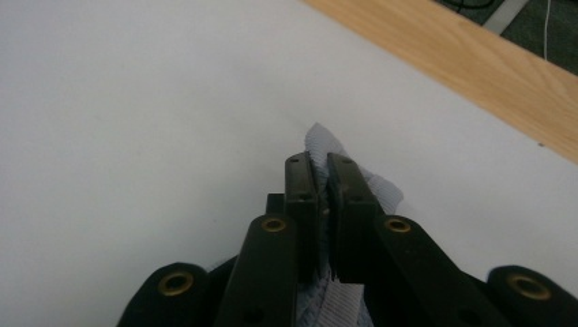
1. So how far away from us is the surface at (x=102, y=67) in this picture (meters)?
About 0.179 m
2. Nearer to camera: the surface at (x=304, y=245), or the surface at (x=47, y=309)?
The surface at (x=304, y=245)
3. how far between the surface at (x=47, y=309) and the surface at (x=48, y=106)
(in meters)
About 0.108 m
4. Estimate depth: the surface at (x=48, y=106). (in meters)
About 0.165 m
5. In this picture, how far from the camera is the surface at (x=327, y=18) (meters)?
About 0.207 m
